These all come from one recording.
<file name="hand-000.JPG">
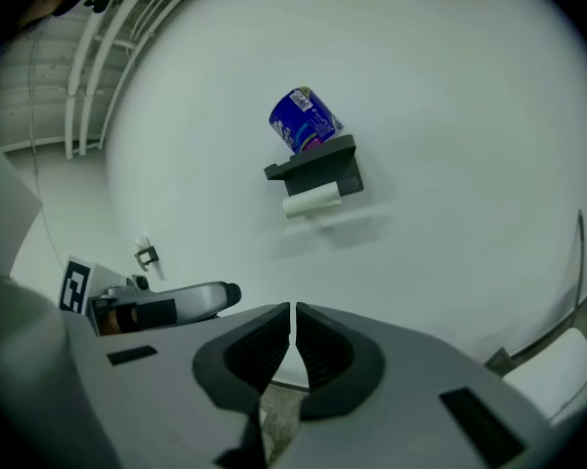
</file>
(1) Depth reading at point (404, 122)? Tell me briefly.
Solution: About 22.4 centimetres from the camera.
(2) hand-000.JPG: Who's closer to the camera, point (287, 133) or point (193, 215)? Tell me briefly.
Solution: Point (287, 133) sits closer.
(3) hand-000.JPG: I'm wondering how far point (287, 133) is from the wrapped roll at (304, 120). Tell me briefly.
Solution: roughly 4.0 centimetres
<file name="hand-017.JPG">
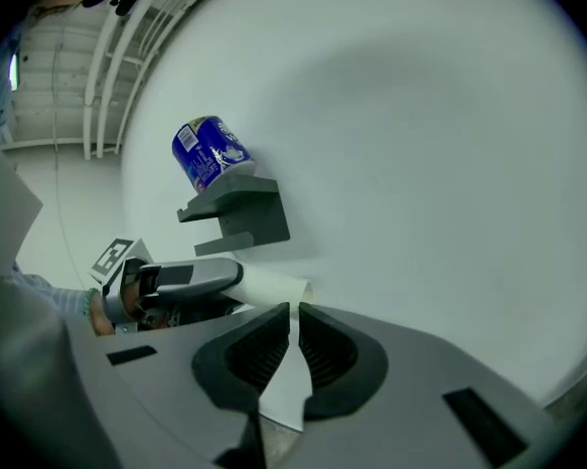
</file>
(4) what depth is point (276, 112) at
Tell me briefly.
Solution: 20.7 centimetres.
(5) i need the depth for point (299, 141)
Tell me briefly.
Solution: Estimated at 20.2 centimetres.
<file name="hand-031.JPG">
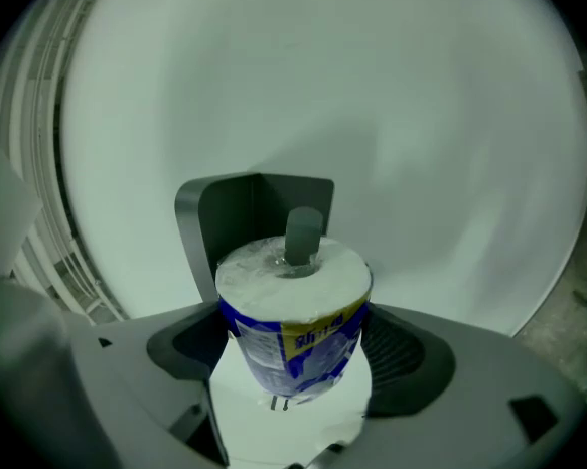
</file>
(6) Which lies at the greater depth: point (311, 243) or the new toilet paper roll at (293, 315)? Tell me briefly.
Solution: Looks like point (311, 243).
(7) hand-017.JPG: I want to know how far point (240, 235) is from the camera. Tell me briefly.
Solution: Roughly 18.7 centimetres from the viewpoint.
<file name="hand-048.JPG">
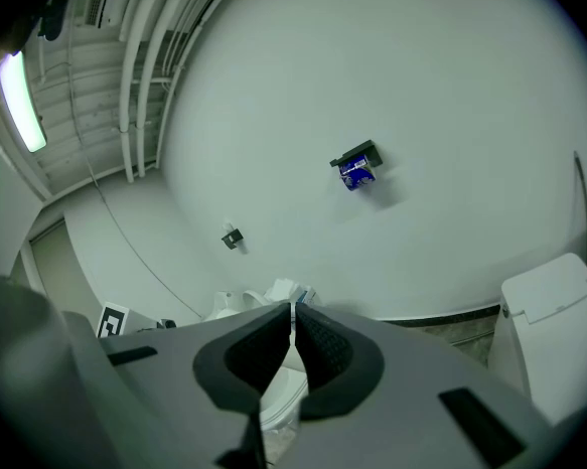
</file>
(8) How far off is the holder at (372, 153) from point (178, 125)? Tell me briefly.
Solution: They're about 169.8 centimetres apart.
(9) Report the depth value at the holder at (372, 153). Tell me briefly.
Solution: Its depth is about 50.6 centimetres.
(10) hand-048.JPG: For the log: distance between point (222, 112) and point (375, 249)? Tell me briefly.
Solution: Just about 122.2 centimetres.
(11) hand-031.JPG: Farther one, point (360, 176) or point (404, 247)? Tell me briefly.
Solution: I'd go with point (404, 247).
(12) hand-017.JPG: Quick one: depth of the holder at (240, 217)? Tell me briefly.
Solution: The depth is 28.1 centimetres.
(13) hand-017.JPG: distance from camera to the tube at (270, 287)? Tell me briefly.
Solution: I'd say 12.2 centimetres.
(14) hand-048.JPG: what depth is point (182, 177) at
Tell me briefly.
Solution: Somewhere near 141.9 centimetres.
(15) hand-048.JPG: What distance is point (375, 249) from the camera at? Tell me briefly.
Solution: About 69.8 centimetres from the camera.
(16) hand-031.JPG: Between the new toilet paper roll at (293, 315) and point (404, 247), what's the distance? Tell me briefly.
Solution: Looks like 16.6 centimetres.
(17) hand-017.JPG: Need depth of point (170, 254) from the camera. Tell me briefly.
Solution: 51.7 centimetres or so.
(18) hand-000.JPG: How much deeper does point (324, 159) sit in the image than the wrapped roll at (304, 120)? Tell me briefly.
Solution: Looks like 6.1 centimetres.
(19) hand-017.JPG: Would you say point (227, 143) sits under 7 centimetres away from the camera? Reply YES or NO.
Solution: NO
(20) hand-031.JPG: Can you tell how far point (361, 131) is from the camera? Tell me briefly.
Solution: Roughly 11.4 centimetres.
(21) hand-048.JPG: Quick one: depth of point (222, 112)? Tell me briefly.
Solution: The camera is 76.6 centimetres from point (222, 112).
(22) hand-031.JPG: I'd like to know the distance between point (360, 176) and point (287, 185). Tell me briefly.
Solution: My estimate is 7.3 centimetres.
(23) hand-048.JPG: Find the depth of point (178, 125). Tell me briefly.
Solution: Approximately 105.9 centimetres.
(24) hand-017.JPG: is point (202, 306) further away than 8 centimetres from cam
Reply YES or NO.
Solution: YES
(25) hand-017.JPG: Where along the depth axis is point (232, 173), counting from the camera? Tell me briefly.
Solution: It's 17.3 centimetres away.
